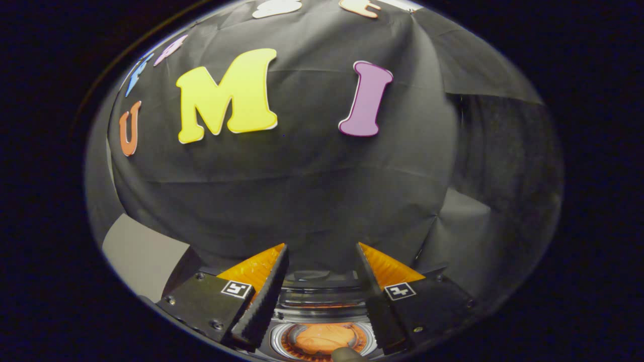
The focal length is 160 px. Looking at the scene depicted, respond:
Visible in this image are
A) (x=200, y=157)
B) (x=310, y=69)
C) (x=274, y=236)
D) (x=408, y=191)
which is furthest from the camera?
(x=274, y=236)

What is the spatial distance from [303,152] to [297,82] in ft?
0.82

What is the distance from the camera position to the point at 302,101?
1.309 ft

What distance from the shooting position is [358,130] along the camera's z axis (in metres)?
0.48

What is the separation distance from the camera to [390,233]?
647 mm

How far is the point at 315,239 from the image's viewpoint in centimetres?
71.2

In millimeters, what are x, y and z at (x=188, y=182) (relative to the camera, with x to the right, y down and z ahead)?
(-535, -2, 456)

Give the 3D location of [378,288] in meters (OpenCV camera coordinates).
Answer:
(0.029, 0.069, 0.069)

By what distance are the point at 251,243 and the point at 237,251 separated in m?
0.15

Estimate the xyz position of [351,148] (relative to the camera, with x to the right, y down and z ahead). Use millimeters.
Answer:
(81, -129, 513)

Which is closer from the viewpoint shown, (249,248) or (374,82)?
(374,82)

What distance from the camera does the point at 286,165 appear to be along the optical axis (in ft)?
1.65

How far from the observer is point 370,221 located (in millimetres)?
672

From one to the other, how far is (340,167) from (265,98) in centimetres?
35.1

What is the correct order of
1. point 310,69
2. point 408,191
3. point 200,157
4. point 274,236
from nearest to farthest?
point 310,69
point 200,157
point 408,191
point 274,236

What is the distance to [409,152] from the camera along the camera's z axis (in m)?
0.49

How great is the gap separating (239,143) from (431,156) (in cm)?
62.7

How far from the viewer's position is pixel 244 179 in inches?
19.61

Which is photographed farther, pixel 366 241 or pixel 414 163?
pixel 366 241

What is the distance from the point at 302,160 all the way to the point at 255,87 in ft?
0.98

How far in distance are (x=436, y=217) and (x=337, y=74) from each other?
0.69 m

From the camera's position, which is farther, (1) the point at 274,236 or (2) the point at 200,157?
(1) the point at 274,236

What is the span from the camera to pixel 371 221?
0.67 metres
